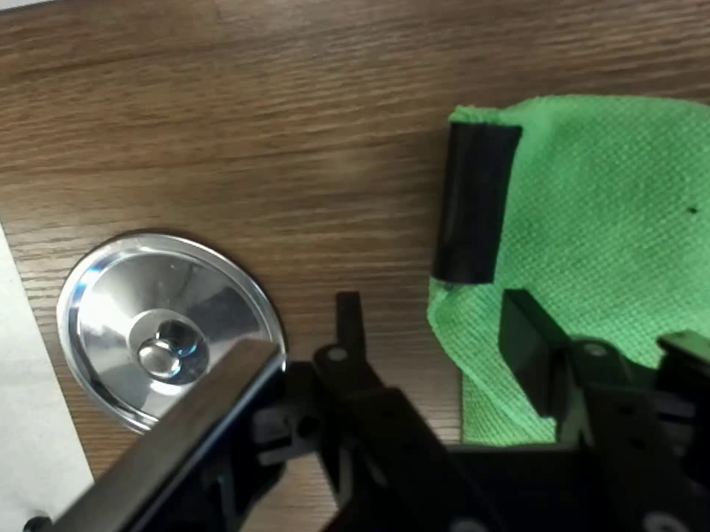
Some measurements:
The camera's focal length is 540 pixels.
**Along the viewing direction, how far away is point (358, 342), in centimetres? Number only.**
13.1

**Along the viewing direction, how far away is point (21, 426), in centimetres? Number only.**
132.8

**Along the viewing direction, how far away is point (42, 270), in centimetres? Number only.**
23.8

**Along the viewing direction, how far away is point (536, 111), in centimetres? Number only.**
18.0

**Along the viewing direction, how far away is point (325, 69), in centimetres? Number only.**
19.2

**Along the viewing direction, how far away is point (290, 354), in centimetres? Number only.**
23.4

